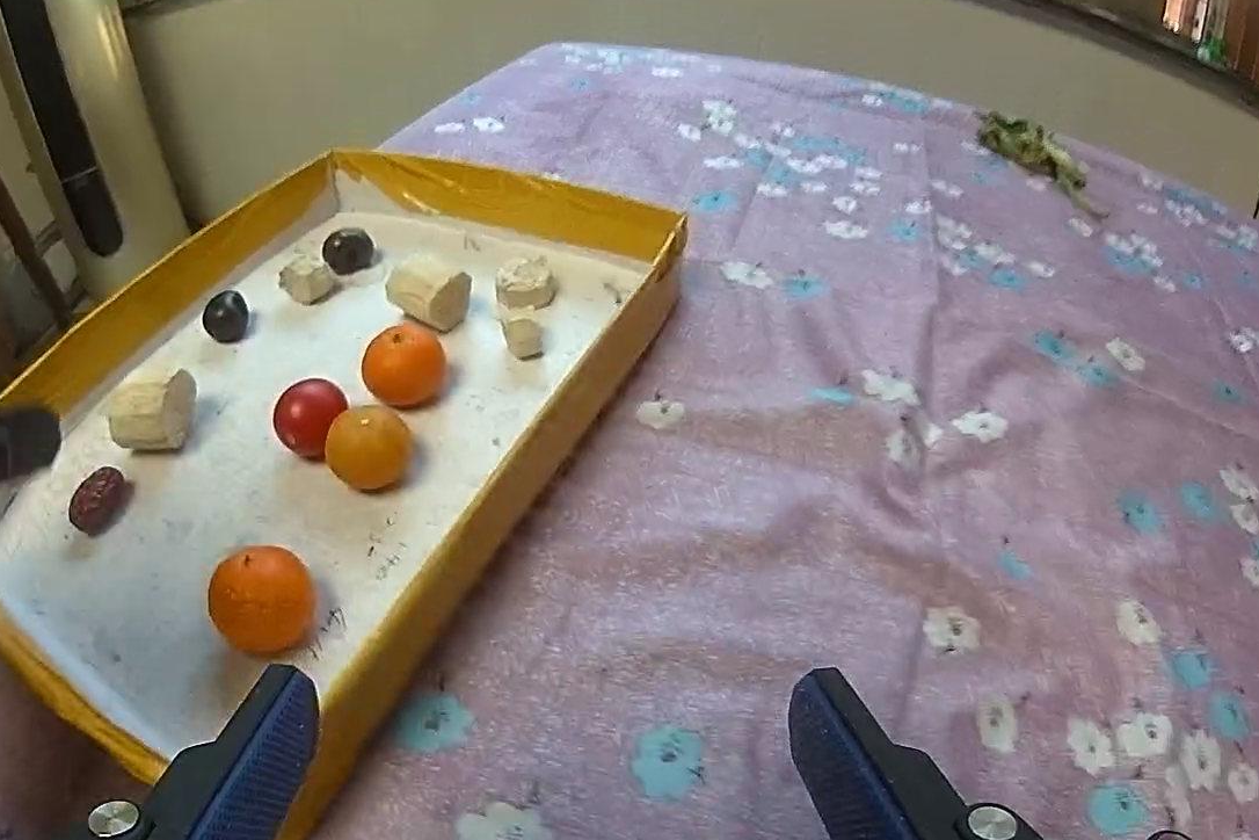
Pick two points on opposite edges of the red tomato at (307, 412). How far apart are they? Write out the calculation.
Physical size ≈ 3.0 cm
Edge pixels: (289, 449), (325, 379)
Size in the image = √((325 − 289)² + (449 − 379)²) = 79 px
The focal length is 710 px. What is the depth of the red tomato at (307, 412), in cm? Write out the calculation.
Distance = focal length × physical size / size in the image = 710 × 3.0 / 79 = 27.0 cm
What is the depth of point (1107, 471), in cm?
24.4
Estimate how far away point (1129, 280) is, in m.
0.35
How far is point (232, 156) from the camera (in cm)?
171.3
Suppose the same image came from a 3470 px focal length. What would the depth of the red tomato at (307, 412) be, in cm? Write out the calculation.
Distance = focal length × physical size / size in the image = 3470 × 3.0 / 79 = 131.8 cm
